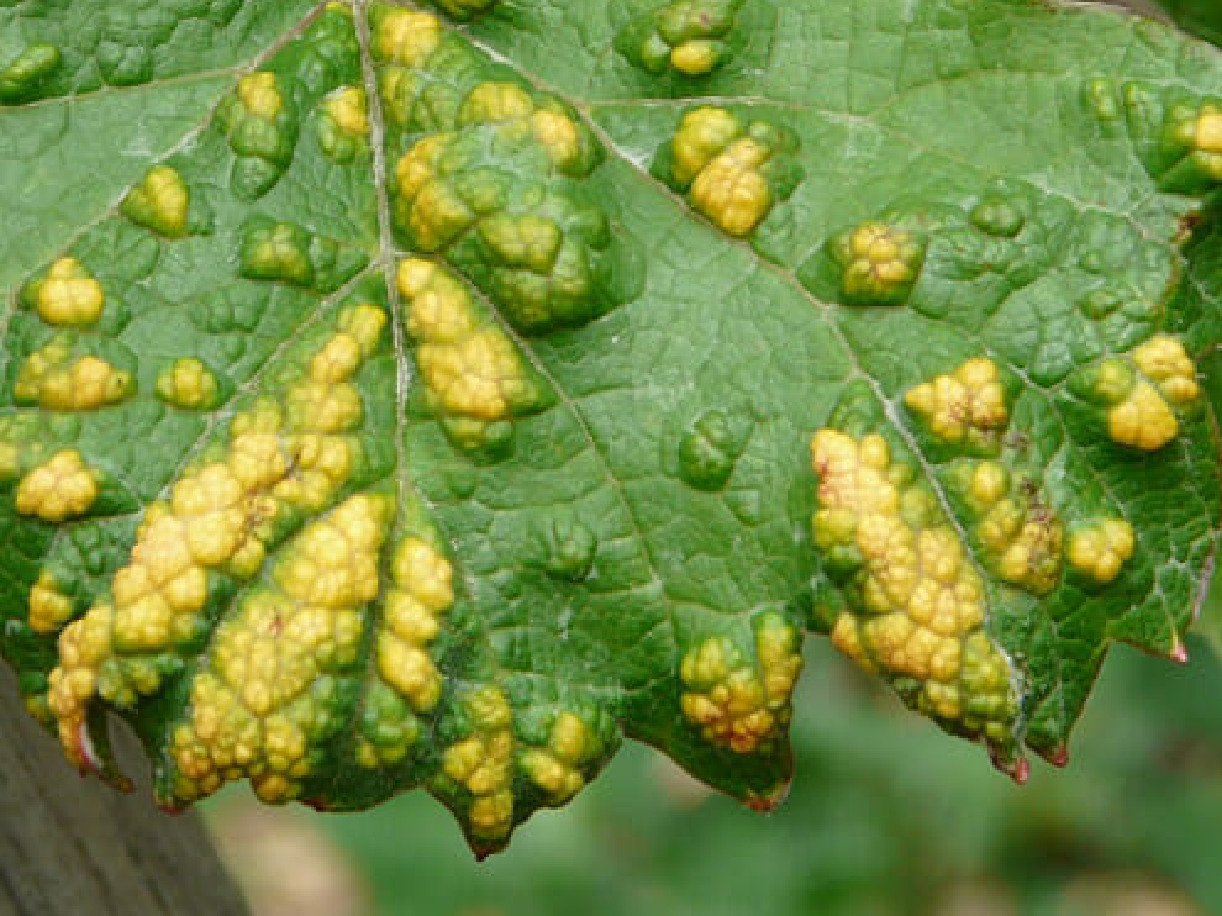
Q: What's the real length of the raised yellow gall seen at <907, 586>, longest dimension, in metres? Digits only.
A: 0.026
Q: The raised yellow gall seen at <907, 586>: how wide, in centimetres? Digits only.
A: 1.1
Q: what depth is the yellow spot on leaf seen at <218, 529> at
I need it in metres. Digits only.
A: 0.249
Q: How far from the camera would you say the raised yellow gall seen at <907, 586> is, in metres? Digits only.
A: 0.247
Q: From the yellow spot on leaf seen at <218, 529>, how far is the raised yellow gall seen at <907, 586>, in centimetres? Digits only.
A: 5.1
